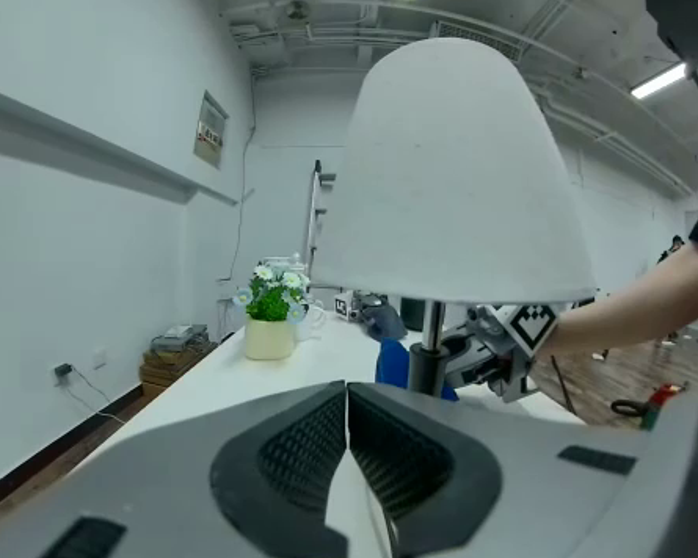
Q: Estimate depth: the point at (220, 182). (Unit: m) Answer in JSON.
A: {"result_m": 1.876}
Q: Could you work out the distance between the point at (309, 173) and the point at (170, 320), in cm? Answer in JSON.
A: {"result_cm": 189.2}
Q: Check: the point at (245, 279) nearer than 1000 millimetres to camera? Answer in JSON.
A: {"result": false}
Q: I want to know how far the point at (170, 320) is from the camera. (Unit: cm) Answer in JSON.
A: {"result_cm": 152.8}
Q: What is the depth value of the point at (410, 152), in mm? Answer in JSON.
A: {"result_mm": 108}
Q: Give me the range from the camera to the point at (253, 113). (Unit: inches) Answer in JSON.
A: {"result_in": 87.3}
